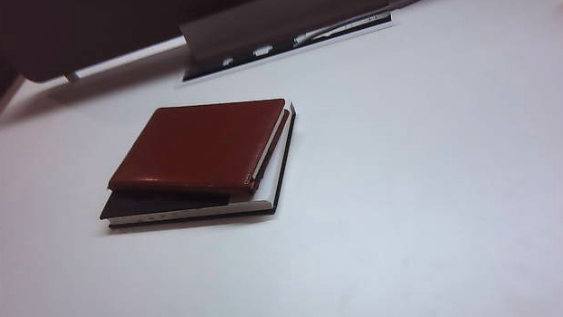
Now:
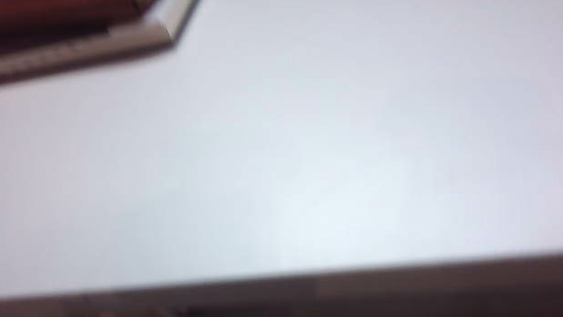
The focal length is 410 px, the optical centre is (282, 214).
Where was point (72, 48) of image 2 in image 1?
[198, 211]
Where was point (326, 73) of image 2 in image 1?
[394, 259]
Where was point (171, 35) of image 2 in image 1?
[272, 204]
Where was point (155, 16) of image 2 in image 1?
[261, 194]
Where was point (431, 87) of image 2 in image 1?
[470, 284]
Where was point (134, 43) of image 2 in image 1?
[245, 209]
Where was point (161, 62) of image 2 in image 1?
[267, 227]
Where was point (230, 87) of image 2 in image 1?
[324, 260]
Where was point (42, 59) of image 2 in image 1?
[174, 215]
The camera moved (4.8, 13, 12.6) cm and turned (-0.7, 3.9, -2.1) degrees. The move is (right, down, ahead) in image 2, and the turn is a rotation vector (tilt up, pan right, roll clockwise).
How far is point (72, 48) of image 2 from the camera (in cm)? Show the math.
In image 1: (198, 211)
Lens distortion: small
Without the rotation = (198, 211) rotated by (0.7, -3.9, 2.1) degrees = (169, 202)
Shift in y = 202 - 48 = 154 px
Pixels from centre = 202 - 214 = -12 px
Depth = (focal length * move down - pixels from centre * move ahead) / shift = (410 * 13 - (-12) * 12.6) / 154 = (5330 - (-151.2)) / 154 = 5481.2 / 154 = 35.6 cm
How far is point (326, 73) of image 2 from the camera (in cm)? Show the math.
In image 1: (394, 259)
Lens distortion: small
Without the rotation = (394, 259) rotated by (0.7, -3.9, 2.1) degrees = (363, 257)
Shift in y = 257 - 73 = 184 px
Pixels from centre = 257 - 214 = 43 px
Depth = (focal length * move down - pixels from centre * move ahead) / shift = (410 * 13 - 43 * 12.6) / 184 = (5330 - 541.8) / 184 = 4788.2 / 184 = 26.0 cm
